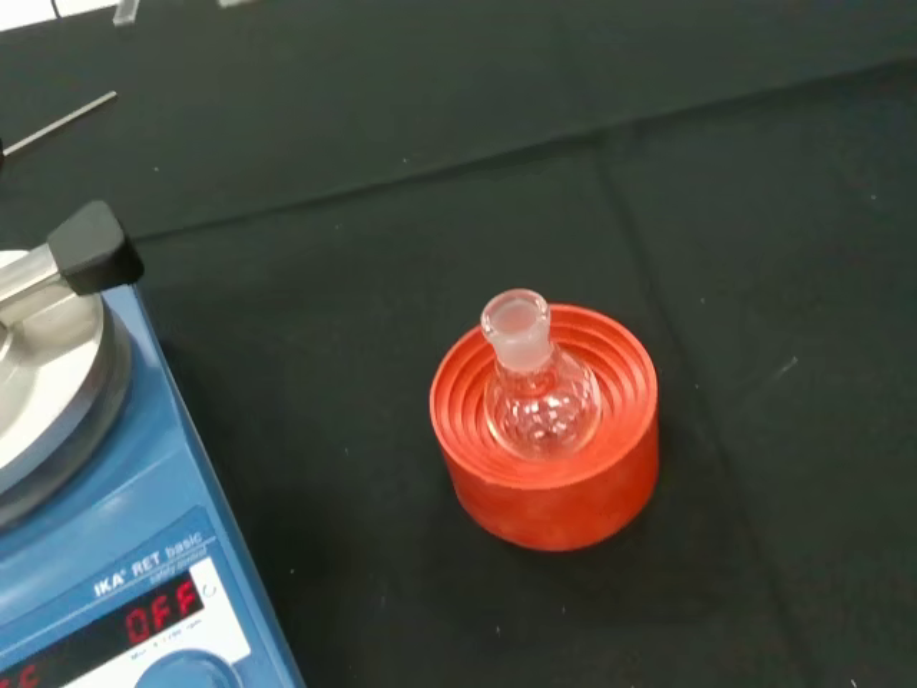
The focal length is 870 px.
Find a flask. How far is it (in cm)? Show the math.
Position in the image: (535, 396)
Endpoints: (492, 376), (592, 372)
Span in pixels = sqrt((592 - 492)^2 + (376 - 372)^2) = 100 px
Real span ≈ 4.2 cm
Depth = focal length * real span / span in pixels = 870 * 4.2 / 100 = 36.5 cm
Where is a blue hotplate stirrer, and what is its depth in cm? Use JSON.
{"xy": [102, 588], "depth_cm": 33.2}
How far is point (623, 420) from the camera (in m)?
0.35
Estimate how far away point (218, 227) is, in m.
0.55
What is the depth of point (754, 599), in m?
0.34
